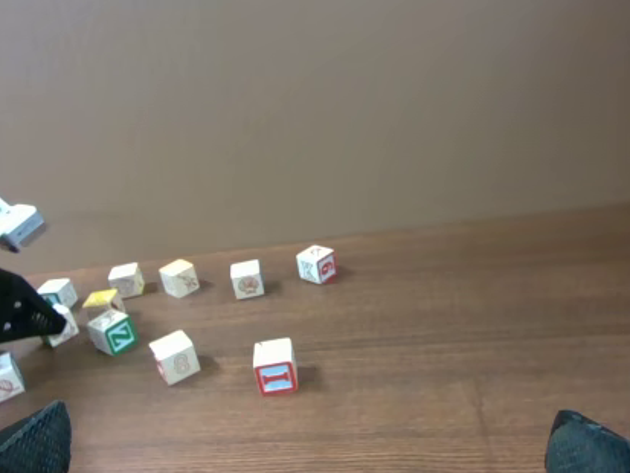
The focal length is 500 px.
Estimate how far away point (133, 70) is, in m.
0.57
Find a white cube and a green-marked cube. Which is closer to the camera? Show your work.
White cube: pixel (173, 350), depth: about 41.0 cm
Green-marked cube: pixel (112, 331), depth: about 46.5 cm
Depths: 41.0 < 46.5
Closer to the camera: white cube
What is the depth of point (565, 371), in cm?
35.7
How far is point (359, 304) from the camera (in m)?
0.48
